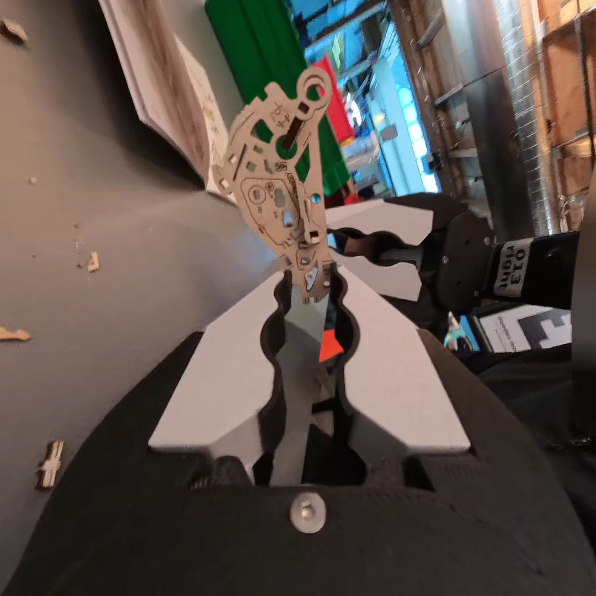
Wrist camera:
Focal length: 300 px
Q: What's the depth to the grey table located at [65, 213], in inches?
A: 5
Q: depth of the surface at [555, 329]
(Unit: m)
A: 0.60
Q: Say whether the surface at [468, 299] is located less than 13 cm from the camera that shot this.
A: No
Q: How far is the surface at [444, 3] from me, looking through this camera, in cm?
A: 348
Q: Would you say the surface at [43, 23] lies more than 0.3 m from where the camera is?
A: No
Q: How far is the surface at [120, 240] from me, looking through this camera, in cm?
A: 14
